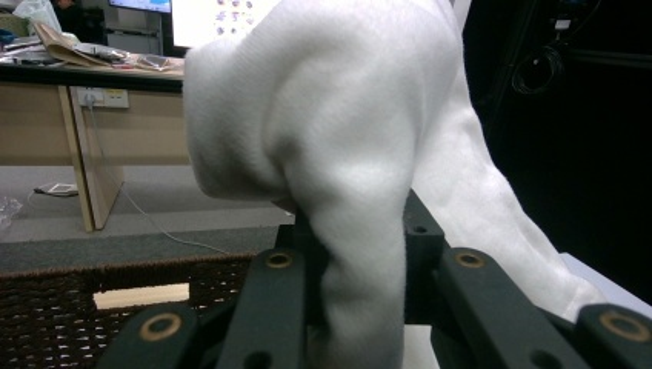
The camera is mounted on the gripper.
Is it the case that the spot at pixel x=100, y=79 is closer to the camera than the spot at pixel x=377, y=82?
nope
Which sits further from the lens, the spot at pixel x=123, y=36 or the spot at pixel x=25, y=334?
the spot at pixel x=123, y=36
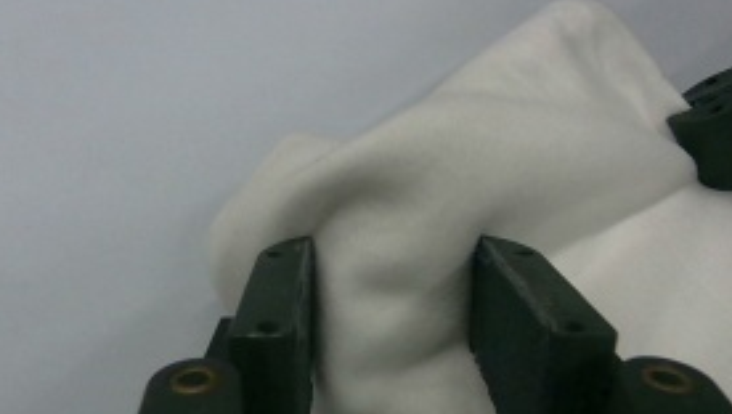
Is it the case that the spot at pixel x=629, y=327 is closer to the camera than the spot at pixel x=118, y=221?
yep
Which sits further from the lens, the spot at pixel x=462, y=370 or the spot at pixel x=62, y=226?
the spot at pixel x=62, y=226
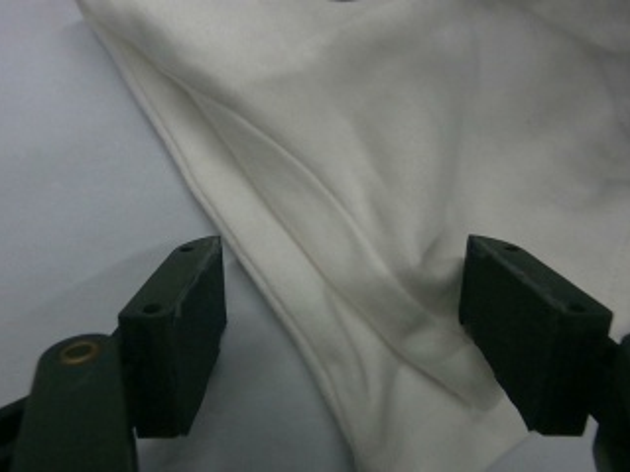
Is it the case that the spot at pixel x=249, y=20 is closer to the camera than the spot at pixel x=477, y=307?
nope
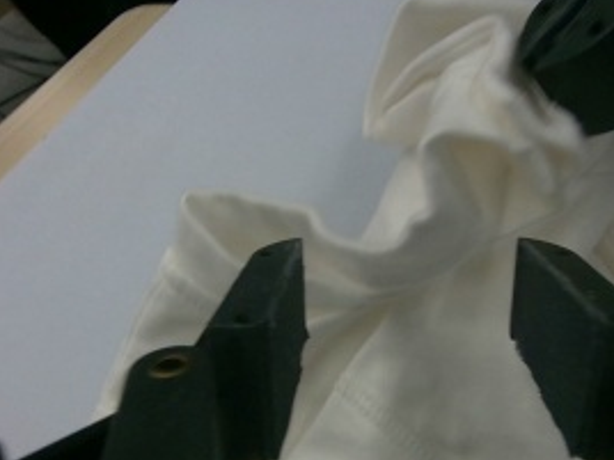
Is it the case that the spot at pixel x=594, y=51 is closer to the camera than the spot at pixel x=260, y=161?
yep
